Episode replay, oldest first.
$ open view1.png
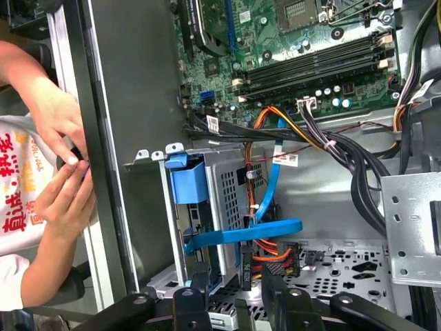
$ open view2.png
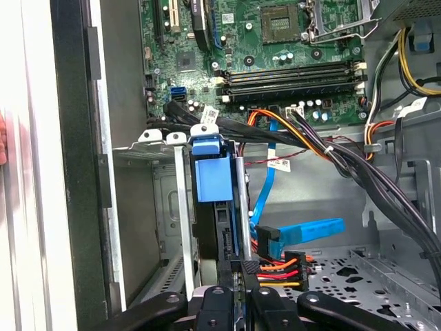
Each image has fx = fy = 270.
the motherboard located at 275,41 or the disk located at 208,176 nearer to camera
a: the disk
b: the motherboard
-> a
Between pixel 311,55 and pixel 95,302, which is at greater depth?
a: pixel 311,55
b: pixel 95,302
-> a
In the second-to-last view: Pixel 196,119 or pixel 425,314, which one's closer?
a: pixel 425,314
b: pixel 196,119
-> a
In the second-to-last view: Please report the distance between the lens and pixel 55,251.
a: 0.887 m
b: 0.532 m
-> b
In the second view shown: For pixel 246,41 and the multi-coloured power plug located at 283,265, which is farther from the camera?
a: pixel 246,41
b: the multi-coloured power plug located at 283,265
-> a
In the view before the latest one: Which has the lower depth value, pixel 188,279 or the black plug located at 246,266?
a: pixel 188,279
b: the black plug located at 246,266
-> b
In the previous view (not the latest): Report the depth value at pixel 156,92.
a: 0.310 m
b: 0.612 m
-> a
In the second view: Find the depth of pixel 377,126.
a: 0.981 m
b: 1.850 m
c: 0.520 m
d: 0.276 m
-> d
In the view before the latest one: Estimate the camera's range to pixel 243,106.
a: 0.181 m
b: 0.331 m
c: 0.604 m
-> b
